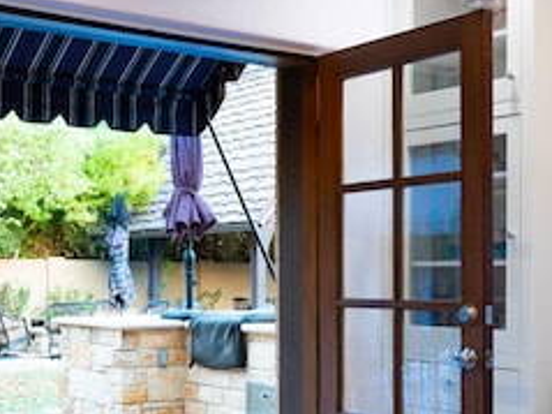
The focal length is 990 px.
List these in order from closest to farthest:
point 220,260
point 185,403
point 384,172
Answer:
point 384,172 → point 185,403 → point 220,260

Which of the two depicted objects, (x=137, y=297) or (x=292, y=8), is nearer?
(x=292, y=8)

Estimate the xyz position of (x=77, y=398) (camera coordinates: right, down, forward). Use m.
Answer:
(-1.31, 1.27, 6.36)

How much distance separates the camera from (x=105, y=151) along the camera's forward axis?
15.9m

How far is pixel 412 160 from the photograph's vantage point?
137 inches

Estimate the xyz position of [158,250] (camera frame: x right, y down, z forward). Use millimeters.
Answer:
(-2010, 749, 16636)

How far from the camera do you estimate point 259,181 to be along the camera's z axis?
7.84 meters

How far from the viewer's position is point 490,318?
313 centimetres

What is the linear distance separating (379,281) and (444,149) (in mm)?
531

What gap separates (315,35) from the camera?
379cm

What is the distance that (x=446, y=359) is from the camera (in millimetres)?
3358

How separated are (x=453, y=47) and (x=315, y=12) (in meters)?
0.67

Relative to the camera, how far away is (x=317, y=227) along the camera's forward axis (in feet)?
12.6

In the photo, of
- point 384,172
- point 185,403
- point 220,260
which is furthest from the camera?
point 220,260

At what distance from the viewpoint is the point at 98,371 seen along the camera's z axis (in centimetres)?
612

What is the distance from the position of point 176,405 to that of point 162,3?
3419mm

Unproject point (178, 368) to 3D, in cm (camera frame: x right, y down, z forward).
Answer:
(-61, 102, 616)

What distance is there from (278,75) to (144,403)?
276 cm

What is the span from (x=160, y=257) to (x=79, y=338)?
10294 mm

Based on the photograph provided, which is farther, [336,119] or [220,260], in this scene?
[220,260]

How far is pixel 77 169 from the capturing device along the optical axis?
15.9m

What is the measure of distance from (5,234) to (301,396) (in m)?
13.0

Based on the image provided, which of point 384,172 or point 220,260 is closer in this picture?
point 384,172
